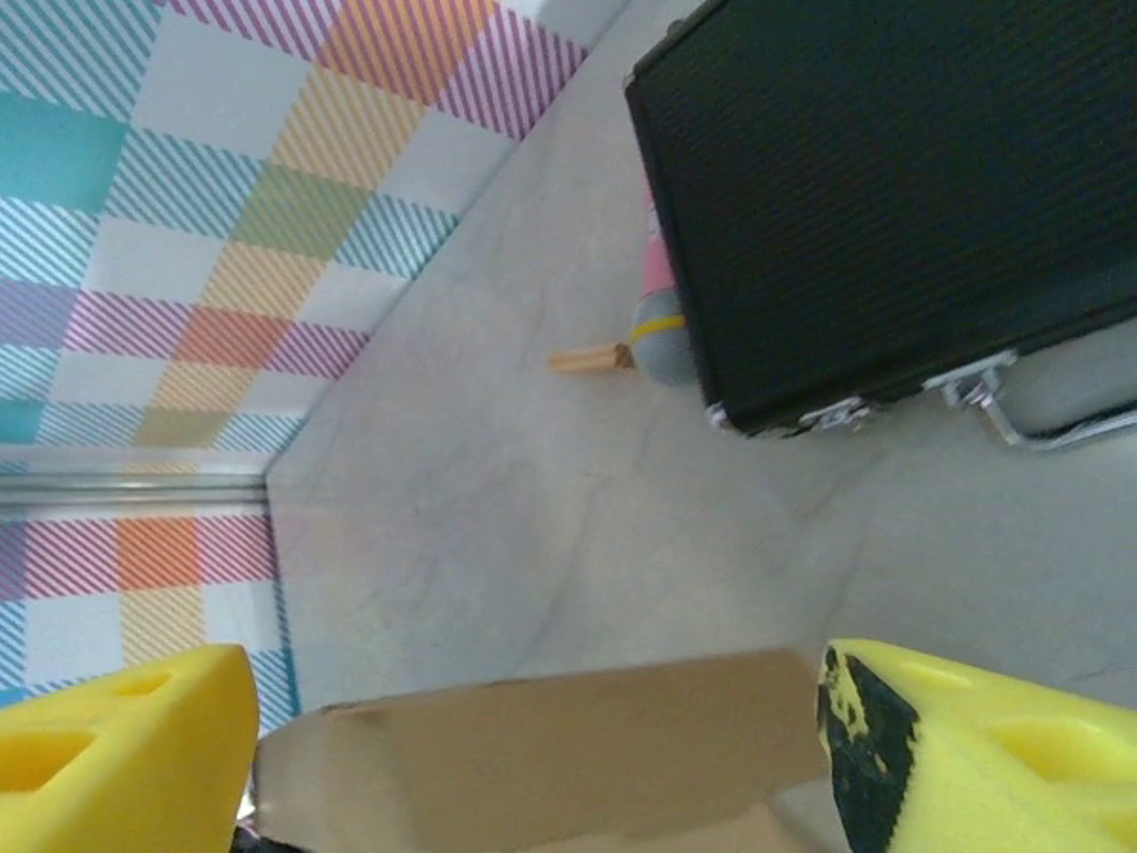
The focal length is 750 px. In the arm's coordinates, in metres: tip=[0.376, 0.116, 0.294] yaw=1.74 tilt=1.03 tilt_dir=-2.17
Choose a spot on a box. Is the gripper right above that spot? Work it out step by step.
Box: at (550, 738)
Going straight down, the gripper lands at: (1124, 579)
Gap right in the picture ≈ -0.074 m
Gap up in the picture ≈ -0.032 m
Picture right, in the arm's axes = (cos(yaw), sin(yaw)) = (cos(1.74), sin(1.74)) = (-0.168, 0.986)
Picture up, in the arm's axes = (-sin(yaw), cos(yaw)) = (-0.986, -0.168)
Move = gap right * picture right + gap up * picture up = -0.074 * (-0.168, 0.986) + (-0.032) * (-0.986, -0.168) = (0.044, -0.068) m
Goal = tip + move = (0.376, 0.116) + (0.044, -0.068) = (0.420, 0.048) m
Length of the move = sqrt(0.044^2 + (-0.068)^2) = 0.081 m
Lined up (within 0.02 m)? 0.081 >= 0.02, so no
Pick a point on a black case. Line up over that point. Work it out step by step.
Black case: at (885, 131)
Going straight down, the gripper lands at: (1124, 579)
Gap right in the picture ≈ -0.037 m
Gap up in the picture ≈ 0.167 m
Picture right, in the arm's axes = (cos(yaw), sin(yaw)) = (cos(1.74), sin(1.74)) = (-0.168, 0.986)
Picture up, in the arm's axes = (-sin(yaw), cos(yaw)) = (-0.986, -0.168)
Move = gap right * picture right + gap up * picture up = -0.037 * (-0.168, 0.986) + 0.167 * (-0.986, -0.168) = (-0.158, -0.065) m
Goal = tip + move = (0.376, 0.116) + (-0.158, -0.065) = (0.218, 0.051) m
Length of the move = sqrt((-0.158)^2 + (-0.065)^2) = 0.171 m
Lined up before moving (within 0.02 m)? 0.171 >= 0.02, so no
